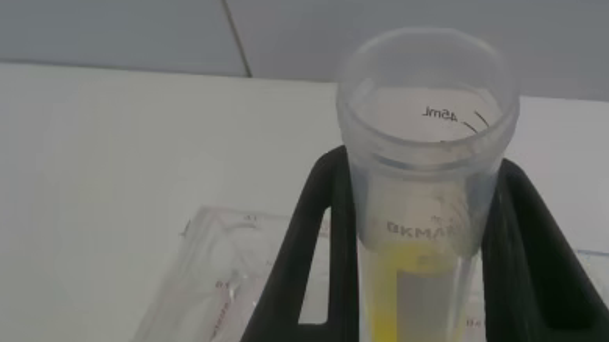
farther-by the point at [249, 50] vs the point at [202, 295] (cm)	9.8
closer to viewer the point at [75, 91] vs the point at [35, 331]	point at [35, 331]
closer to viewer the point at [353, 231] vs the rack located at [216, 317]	point at [353, 231]
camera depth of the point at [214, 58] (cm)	43.0
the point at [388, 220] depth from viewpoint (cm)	10.9
